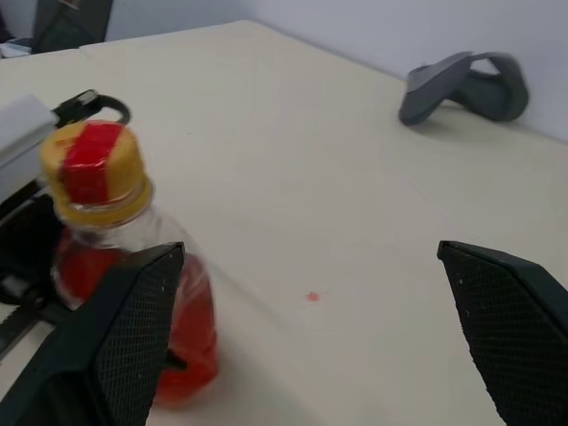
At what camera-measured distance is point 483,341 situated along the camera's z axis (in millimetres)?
84

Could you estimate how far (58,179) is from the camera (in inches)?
4.06

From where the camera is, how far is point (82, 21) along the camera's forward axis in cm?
85.3

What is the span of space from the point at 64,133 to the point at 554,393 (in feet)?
0.43

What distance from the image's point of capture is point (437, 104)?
1.560ft

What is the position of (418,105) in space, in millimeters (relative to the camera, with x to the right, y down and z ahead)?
(170, -137, 482)

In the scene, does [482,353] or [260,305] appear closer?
[482,353]

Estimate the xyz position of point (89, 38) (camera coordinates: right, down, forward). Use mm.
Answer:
(-444, -398, 848)

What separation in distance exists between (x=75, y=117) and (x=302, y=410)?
0.639 feet

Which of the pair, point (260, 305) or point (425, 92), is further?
point (425, 92)

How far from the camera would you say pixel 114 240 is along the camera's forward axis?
0.12m

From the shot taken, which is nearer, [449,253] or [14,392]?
[14,392]

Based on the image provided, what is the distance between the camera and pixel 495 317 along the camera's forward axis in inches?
3.14

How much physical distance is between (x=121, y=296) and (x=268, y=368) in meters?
0.19

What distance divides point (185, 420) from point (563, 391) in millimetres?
196

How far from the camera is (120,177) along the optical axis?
0.11m

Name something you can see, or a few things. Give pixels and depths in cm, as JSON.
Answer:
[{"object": "red-and-yellow cap", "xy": [93, 166], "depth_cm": 10.2}]

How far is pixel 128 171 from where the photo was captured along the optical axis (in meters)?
0.11
